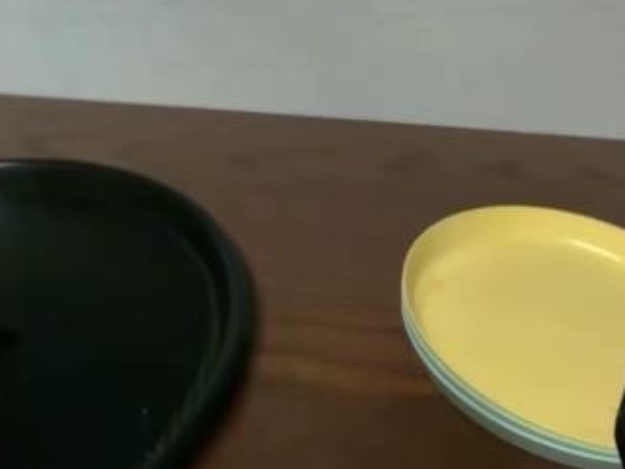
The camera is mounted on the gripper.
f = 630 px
The yellow plate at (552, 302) closer than 700 mm to the fingertips?
Yes.
